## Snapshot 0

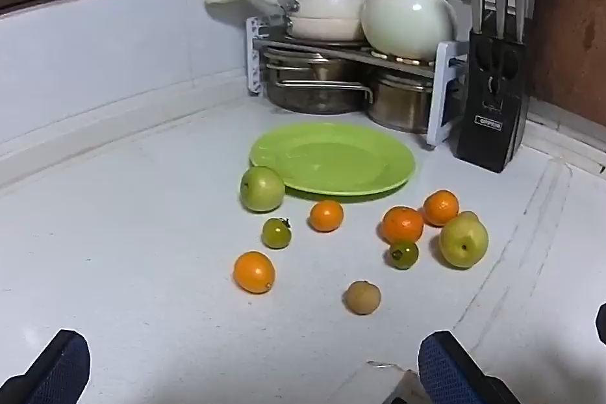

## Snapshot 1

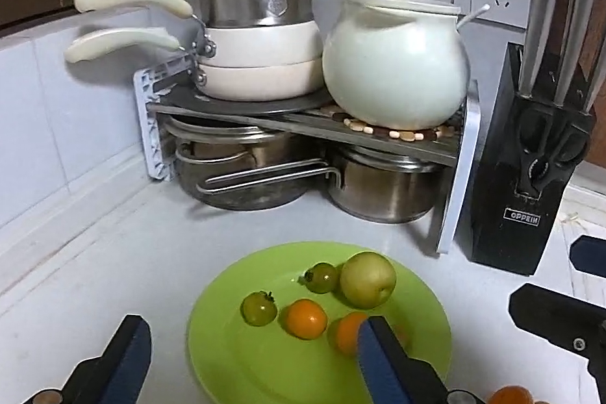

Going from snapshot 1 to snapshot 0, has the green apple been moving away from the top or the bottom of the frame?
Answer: the bottom
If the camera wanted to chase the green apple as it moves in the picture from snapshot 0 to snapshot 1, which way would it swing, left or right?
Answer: right
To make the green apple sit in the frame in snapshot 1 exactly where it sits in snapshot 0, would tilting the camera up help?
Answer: no
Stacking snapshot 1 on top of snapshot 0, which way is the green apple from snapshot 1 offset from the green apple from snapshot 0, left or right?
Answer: right
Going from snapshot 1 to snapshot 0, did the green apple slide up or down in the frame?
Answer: up
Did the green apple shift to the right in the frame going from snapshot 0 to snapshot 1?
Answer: yes
